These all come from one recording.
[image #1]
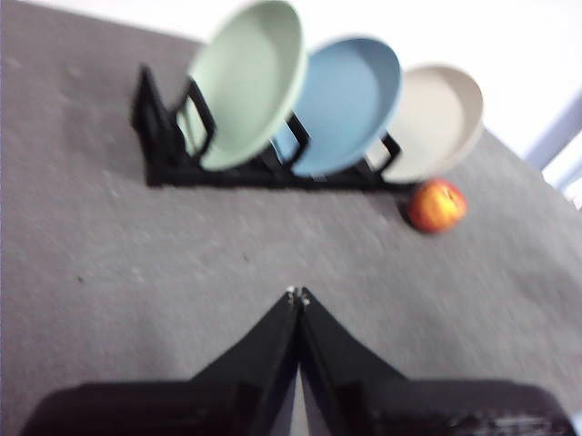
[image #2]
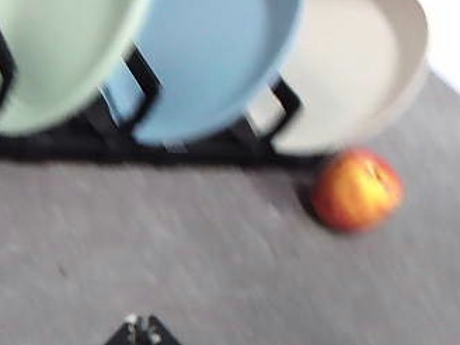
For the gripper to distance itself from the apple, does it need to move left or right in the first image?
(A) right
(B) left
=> B
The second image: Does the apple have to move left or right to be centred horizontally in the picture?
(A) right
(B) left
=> B
